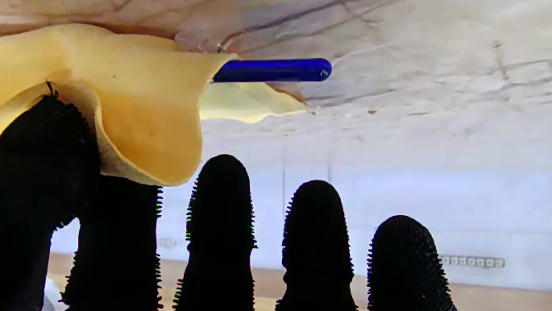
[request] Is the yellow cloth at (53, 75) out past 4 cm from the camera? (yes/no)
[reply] Yes
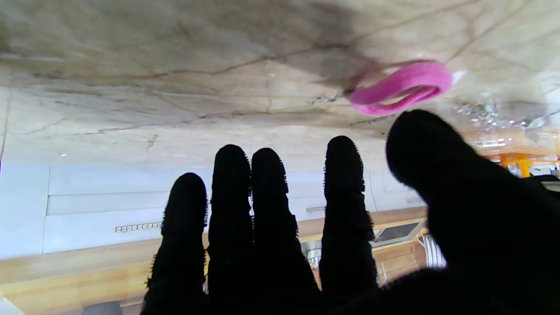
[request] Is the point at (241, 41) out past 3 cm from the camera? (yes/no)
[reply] Yes
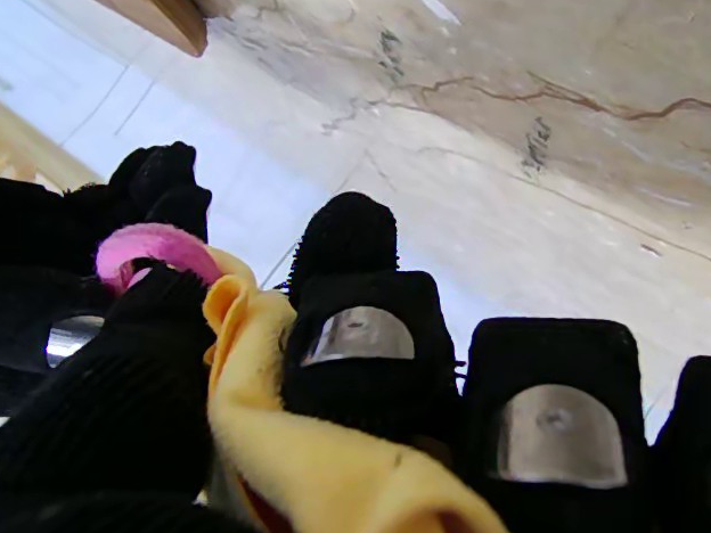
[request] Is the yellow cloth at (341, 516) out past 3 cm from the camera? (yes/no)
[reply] Yes
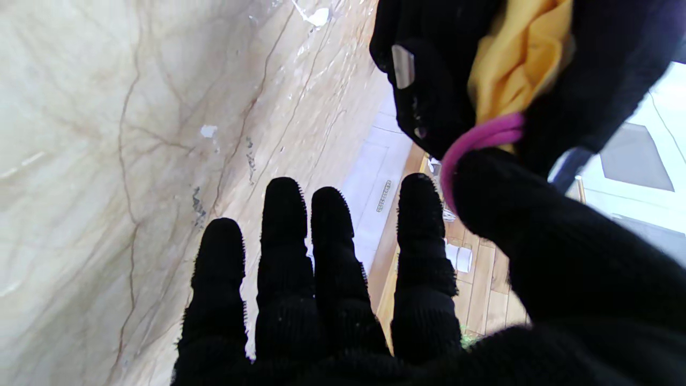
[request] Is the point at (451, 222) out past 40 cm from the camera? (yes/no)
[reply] Yes
